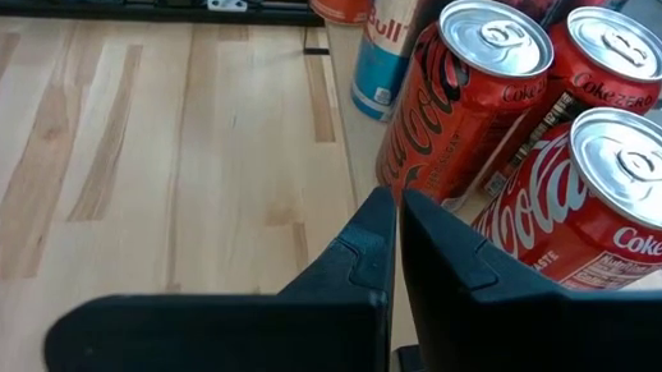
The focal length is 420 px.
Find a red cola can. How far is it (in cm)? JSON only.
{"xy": [483, 51], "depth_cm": 17.9}
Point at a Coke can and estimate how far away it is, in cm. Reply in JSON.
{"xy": [600, 211], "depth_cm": 14.3}
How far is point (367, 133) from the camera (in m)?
0.29
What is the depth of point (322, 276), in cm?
6.2
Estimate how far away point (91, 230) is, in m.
0.36
